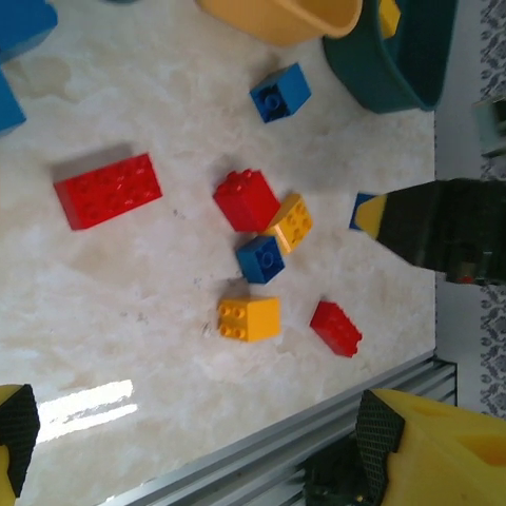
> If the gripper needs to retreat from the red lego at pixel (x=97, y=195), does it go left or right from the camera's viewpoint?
right
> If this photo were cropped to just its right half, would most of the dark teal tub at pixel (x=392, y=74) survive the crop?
yes
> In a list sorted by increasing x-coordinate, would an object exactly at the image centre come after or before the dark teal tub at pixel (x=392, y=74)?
before
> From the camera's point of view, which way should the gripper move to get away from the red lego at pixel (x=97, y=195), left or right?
right
